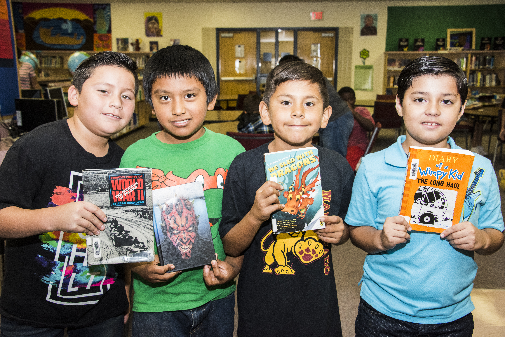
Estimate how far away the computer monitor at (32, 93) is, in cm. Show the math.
Edges: (21, 93), (40, 93)
True size: about 21.8 cm
Size in pixels = 40 - 21 = 19 px
Focal length: about 340 px
Distance from the camera = focal length * true size / size in pixels = 340 * 21.8 / 19 = 390.1 cm
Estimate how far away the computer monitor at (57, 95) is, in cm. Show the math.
Edges: (55, 86), (62, 117)
True size: about 35.6 cm
Size in pixels = sqrt((62 - 55)^2 + (117 - 86)^2) = 32 px
Distance from the camera = focal length * true size / size in pixels = 340 * 35.6 / 32 = 378.2 cm
